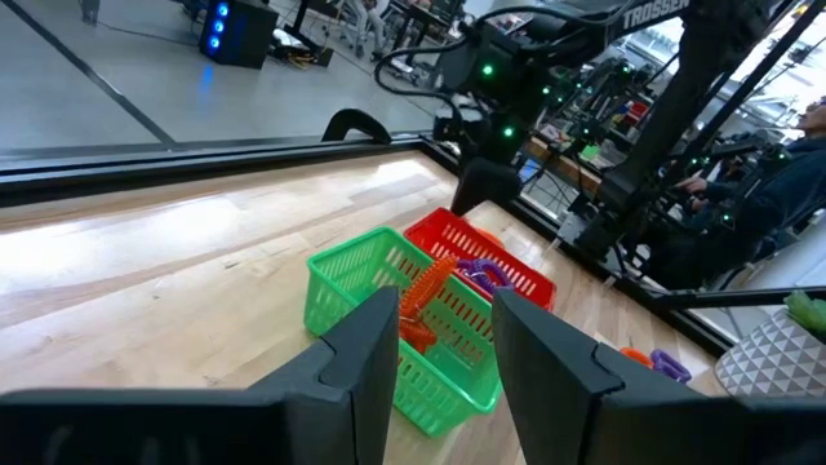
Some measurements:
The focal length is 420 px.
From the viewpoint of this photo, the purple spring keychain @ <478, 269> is forty-one centimetres away.
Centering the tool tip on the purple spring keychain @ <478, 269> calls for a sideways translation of five centimetres to the right.
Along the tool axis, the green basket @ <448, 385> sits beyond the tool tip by eleven centimetres.
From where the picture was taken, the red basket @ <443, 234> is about forty-six centimetres away.
